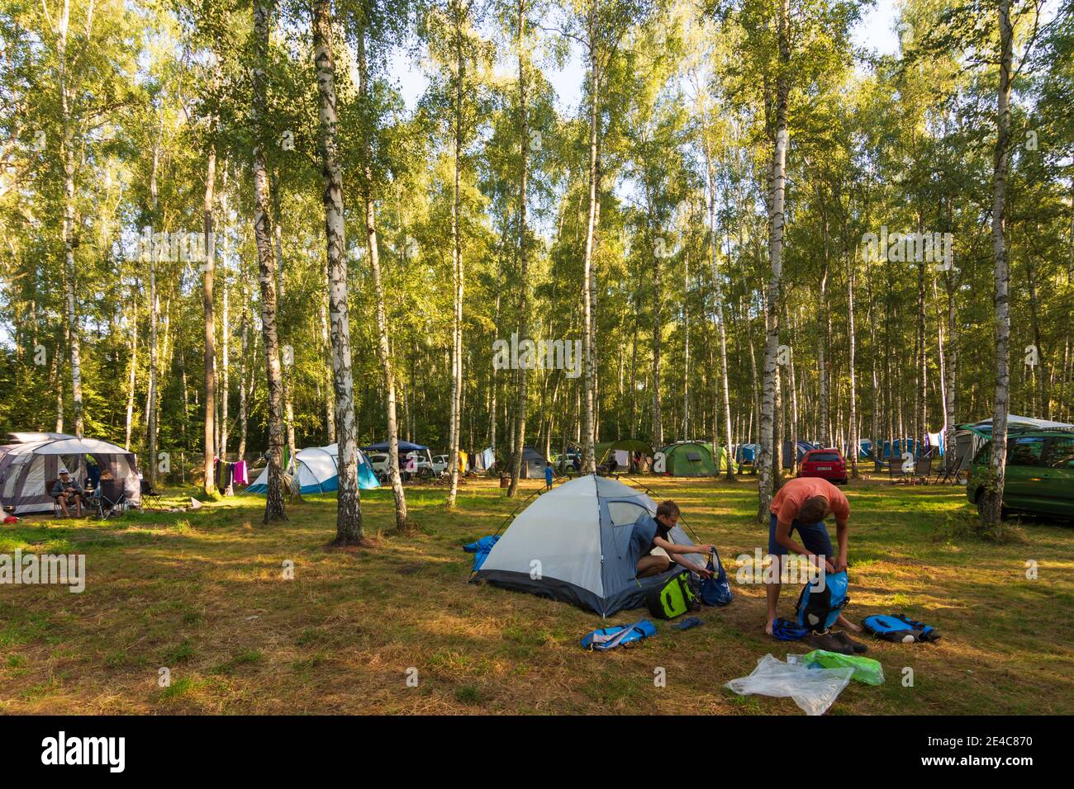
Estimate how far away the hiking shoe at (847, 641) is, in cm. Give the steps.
Opposite edges: (826, 637), (867, 650)
Physical size parallel to the image plane ≈ 41.5 cm
Size in the image = √((867 − 826)² + (650 − 637)²) = 43 px
Focal length ≈ 510 px
Depth = focal length × physical size ÷ size in the image = 510 × 41.5 ÷ 43 = 492.2 cm
